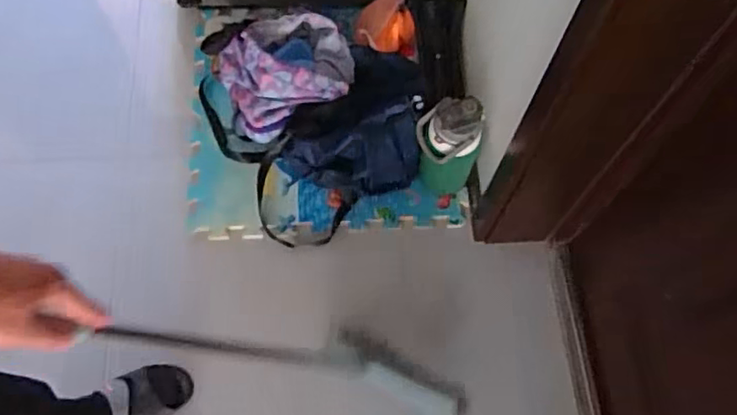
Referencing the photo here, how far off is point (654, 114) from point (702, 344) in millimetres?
450

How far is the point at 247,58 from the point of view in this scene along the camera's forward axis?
124.7 cm

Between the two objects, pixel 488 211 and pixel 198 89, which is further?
pixel 198 89

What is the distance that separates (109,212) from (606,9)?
3.396 feet

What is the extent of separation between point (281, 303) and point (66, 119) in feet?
3.059

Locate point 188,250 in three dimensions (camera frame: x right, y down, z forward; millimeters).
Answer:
(-363, 87, 1238)

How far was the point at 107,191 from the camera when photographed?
1317 mm

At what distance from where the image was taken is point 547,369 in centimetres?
119.4

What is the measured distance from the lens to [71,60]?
6.169 ft

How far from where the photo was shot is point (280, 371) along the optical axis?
115.8 centimetres

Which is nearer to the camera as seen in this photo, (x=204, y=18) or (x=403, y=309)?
(x=403, y=309)

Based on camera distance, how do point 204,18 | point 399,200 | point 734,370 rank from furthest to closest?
point 204,18, point 399,200, point 734,370

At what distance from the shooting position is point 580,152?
101.7 centimetres

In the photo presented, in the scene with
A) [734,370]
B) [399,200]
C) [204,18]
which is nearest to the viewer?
[734,370]

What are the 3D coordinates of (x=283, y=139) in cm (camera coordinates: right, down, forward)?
(-17.6, -14.0, 127.2)

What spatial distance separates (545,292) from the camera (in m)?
1.231

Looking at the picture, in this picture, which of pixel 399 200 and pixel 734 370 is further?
pixel 399 200

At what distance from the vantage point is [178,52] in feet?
4.692

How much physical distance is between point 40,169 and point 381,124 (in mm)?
732

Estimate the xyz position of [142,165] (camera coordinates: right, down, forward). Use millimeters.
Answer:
(-493, -91, 1344)

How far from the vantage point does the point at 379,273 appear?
1.215 metres

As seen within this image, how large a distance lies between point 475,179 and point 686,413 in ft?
1.873

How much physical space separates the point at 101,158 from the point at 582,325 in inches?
41.87
